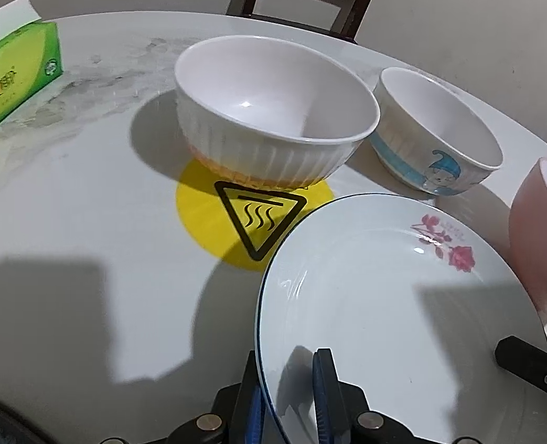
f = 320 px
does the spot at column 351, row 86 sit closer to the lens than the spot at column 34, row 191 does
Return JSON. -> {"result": false}
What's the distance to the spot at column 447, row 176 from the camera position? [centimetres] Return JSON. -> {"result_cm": 19.4}
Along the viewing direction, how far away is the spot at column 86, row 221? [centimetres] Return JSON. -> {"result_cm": 15.6}
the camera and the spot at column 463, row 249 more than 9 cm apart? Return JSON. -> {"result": true}
